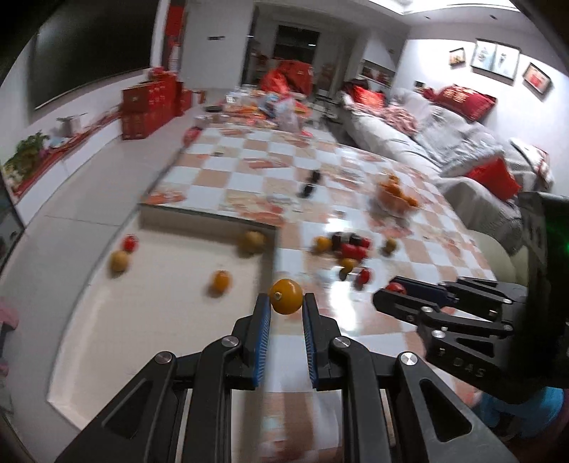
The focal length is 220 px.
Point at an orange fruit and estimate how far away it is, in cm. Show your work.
Position in the image: (285, 295)
Edge pixels: (278, 280), (294, 312)
Size in the image = √((294 - 278)² + (312 - 280)²) = 36 px
Physical size ≈ 2.0 cm
Distance = focal length · physical size / size in the image = 220 · 2.0 / 36 = 12.2 cm
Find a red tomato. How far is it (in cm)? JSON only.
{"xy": [131, 242], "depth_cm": 23.4}
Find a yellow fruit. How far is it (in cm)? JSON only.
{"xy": [119, 258], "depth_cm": 20.6}
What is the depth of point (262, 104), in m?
0.99
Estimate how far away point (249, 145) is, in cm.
52.2
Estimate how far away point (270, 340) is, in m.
0.21
